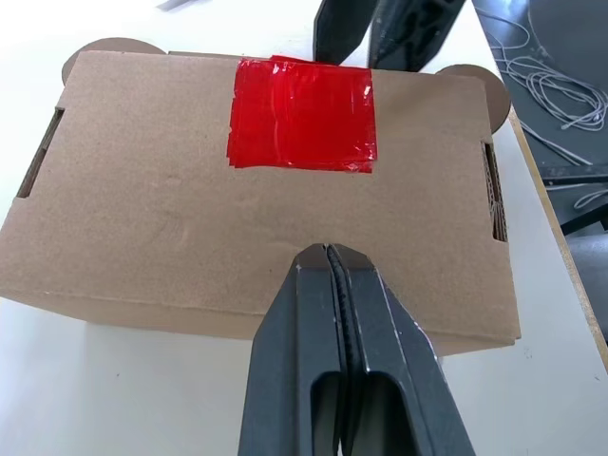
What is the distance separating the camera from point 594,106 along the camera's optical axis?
1034 millimetres

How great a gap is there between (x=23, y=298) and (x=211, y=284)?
0.054 m

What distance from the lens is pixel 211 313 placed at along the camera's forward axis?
0.322 feet

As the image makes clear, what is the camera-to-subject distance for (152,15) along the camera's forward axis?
27.8 cm

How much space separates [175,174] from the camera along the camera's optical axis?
10.9cm

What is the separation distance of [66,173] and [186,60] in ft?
0.175

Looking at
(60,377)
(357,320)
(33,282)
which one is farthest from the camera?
(60,377)

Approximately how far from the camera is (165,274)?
0.317 feet

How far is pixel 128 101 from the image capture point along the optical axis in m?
0.118

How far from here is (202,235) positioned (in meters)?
0.102

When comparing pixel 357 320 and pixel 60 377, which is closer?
pixel 357 320

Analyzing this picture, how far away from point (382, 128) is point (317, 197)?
34 millimetres

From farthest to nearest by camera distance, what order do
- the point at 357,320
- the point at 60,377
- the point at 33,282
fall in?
1. the point at 60,377
2. the point at 33,282
3. the point at 357,320

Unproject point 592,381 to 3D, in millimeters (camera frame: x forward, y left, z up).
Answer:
(158, -124, -65)

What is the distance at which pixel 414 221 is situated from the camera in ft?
0.352

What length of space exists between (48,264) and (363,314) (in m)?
0.082

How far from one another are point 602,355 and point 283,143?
0.167 metres

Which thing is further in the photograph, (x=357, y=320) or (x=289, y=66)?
(x=289, y=66)

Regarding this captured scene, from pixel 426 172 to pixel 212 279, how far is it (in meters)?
0.070

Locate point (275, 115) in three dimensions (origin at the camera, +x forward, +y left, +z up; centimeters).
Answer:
(11.8, 0.9, 3.6)

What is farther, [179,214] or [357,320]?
[179,214]

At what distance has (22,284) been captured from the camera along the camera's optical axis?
94 millimetres

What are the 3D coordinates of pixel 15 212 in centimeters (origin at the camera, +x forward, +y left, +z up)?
(11.1, 8.7, 0.5)
